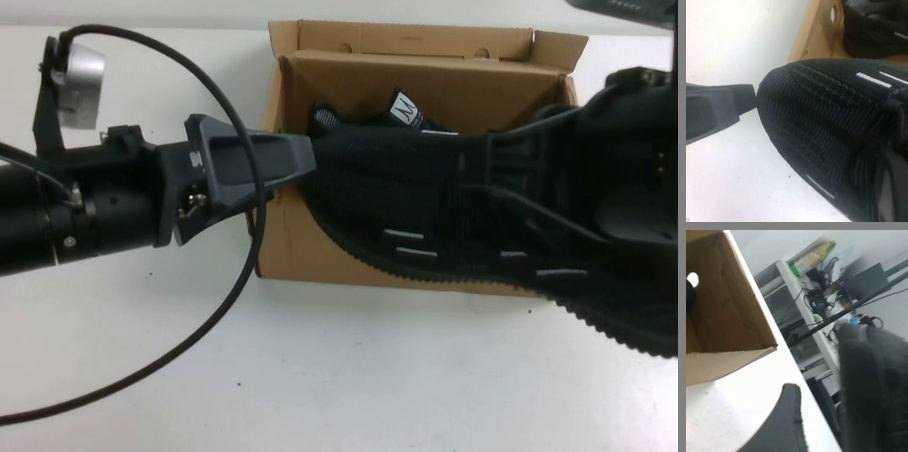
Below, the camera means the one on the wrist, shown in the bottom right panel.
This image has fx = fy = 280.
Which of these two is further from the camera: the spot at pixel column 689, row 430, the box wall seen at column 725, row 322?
The box wall seen at column 725, row 322
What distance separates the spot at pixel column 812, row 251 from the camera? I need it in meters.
1.572 meters
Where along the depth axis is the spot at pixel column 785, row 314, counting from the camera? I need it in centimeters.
189.6 centimeters
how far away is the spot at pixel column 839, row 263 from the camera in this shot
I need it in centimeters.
202.1 centimeters
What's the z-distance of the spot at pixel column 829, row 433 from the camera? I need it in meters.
0.811 meters
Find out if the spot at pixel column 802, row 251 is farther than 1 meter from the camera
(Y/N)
Y
